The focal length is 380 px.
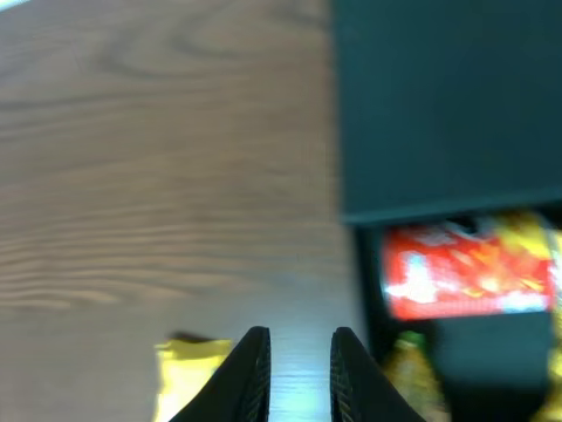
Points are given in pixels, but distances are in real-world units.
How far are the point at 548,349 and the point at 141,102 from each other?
0.420 meters

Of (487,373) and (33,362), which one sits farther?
(33,362)

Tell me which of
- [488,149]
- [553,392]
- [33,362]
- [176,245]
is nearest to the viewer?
[488,149]

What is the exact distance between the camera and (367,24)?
32.4 cm

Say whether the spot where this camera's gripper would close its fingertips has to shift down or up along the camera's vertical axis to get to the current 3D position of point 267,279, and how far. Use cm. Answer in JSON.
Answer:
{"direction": "down", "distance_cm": 2.8}

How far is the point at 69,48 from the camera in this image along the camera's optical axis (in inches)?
16.67

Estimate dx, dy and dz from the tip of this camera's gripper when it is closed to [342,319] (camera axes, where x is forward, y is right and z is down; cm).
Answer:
(22.7, 4.9, 5.8)

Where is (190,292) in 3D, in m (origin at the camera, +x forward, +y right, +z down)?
(0.366, -0.086, 0.078)

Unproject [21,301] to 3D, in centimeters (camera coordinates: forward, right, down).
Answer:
(42.8, -28.5, 10.0)

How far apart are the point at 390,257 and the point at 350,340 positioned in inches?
6.78

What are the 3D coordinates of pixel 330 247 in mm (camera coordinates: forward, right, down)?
(327, 43, 32)

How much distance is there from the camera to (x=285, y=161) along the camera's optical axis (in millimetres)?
343

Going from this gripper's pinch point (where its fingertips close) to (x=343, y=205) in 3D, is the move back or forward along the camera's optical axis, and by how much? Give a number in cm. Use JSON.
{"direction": "forward", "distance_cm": 15.2}

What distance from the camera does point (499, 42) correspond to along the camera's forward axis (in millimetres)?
271

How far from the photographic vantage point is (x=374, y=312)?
0.310 metres

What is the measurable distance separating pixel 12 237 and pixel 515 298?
19.39 inches

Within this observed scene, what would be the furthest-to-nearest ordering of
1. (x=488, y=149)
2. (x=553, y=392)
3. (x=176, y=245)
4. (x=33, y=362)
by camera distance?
(x=33, y=362) > (x=176, y=245) > (x=553, y=392) > (x=488, y=149)

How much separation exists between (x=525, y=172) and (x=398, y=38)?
157 mm

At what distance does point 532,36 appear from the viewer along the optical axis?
0.265 metres

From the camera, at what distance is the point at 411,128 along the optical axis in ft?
0.854

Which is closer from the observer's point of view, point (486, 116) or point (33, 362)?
point (486, 116)

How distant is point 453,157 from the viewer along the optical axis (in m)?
0.238

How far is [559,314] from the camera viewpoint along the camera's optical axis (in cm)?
26.0

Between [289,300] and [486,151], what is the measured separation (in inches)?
7.77

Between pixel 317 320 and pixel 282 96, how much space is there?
20.1 centimetres

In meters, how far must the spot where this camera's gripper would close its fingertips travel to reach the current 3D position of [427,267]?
0.168

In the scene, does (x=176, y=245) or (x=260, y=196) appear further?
(x=176, y=245)
